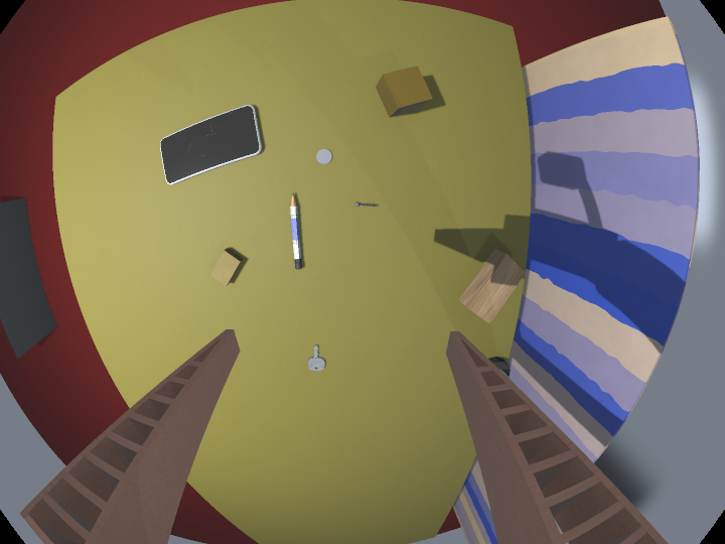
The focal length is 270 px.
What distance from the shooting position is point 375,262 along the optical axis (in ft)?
1.176

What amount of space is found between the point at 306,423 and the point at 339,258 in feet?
1.049

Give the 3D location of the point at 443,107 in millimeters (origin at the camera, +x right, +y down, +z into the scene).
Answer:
(109, -220, 303)

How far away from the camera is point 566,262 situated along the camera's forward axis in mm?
447

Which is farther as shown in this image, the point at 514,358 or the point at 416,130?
the point at 514,358

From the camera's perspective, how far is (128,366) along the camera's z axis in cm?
35.5

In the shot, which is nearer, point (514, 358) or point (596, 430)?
point (596, 430)

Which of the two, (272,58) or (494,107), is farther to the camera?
(494,107)

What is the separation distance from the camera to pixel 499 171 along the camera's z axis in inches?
13.43

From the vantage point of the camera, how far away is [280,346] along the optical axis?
37.9cm

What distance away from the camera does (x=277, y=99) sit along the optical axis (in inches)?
10.81

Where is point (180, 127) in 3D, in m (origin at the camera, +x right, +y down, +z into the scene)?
(-0.240, -0.191, 0.263)

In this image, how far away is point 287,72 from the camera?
26.4 cm

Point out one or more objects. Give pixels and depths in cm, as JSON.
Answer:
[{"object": "phone", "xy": [210, 144], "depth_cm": 27.2}, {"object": "key", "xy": [316, 361], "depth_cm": 39.1}, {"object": "block", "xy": [227, 266], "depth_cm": 31.8}, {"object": "coin", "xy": [323, 156], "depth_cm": 30.5}, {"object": "pencil", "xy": [295, 234], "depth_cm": 32.4}]

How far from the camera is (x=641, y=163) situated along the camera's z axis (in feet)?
0.749

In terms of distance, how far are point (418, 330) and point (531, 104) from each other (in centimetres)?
56.1

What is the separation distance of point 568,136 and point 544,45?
1.167 m

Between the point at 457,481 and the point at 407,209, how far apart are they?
80.2 cm
